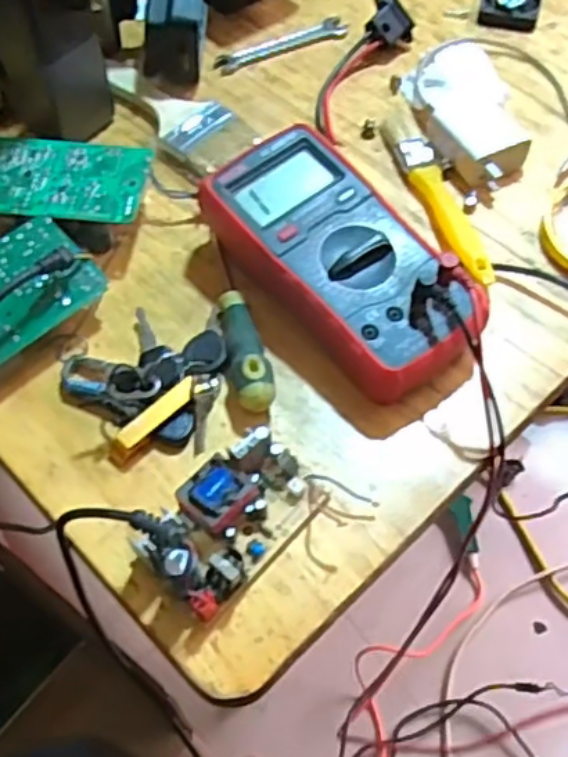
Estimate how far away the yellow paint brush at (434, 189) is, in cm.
54.5
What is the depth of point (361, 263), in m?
0.46
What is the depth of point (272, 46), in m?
0.65
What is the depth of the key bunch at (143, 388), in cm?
45.8
